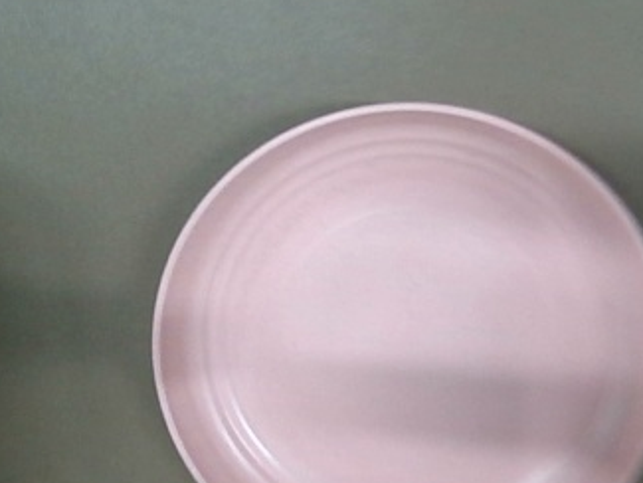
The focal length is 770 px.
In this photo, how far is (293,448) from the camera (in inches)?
12.79

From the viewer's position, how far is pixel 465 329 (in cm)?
30.7

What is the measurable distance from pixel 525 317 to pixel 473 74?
97mm

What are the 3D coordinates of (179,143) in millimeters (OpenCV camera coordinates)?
(-55, -38, 311)

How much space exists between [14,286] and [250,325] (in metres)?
0.100

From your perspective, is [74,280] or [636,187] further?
[74,280]

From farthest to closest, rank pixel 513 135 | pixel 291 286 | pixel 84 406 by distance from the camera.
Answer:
pixel 84 406
pixel 291 286
pixel 513 135

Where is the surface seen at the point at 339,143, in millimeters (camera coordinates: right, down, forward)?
(7, -37, 295)

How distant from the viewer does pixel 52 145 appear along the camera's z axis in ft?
1.045

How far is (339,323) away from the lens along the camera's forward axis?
31.5cm

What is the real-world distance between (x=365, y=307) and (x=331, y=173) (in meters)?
0.056

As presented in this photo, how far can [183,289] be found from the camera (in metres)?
0.309

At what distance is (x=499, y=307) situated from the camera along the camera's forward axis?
0.303 meters

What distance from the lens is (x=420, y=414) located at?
1.039 ft

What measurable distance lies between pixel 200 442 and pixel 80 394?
0.061 m

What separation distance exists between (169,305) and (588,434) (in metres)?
0.178

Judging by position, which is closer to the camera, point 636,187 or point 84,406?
point 636,187

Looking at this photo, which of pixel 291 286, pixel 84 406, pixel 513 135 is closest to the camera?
pixel 513 135

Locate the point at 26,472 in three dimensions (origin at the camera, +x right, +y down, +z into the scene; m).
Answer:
(-0.131, 0.103, 0.351)

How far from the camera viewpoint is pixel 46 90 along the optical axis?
314 mm

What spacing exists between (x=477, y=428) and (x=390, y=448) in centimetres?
3.8

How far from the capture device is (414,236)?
0.303 meters

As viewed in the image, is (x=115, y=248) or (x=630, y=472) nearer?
(x=630, y=472)
